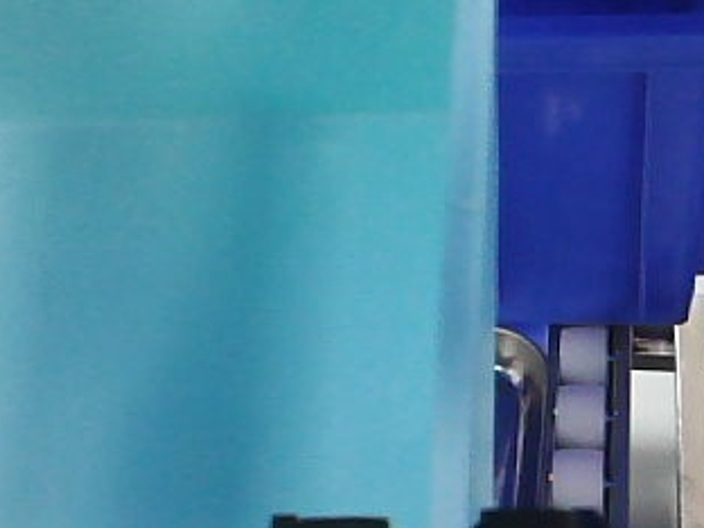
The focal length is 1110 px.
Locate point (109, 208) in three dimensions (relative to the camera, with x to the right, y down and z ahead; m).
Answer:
(-0.049, -0.011, 0.233)

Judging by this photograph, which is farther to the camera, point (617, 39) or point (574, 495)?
point (574, 495)

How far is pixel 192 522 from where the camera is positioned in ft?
0.692

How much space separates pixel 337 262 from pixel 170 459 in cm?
4.9

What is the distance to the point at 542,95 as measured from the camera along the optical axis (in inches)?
16.36

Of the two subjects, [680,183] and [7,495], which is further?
[680,183]

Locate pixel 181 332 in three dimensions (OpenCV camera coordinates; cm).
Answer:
(-3.3, 1.3, 22.0)

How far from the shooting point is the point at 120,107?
0.240 metres

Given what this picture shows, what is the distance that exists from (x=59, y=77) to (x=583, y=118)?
0.236 metres

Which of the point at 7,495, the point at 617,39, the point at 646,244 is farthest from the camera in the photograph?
the point at 646,244

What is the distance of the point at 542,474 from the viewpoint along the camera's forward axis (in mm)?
483

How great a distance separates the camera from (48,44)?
23.5cm

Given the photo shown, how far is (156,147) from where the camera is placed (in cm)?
23.9

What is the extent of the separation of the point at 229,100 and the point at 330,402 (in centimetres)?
7.0

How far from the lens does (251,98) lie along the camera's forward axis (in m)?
0.237

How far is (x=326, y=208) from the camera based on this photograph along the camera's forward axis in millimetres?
227

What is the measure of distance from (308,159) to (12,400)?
0.075m

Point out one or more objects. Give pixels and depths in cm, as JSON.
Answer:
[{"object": "royal-blue bin", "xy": [630, 55], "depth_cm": 38.9}]
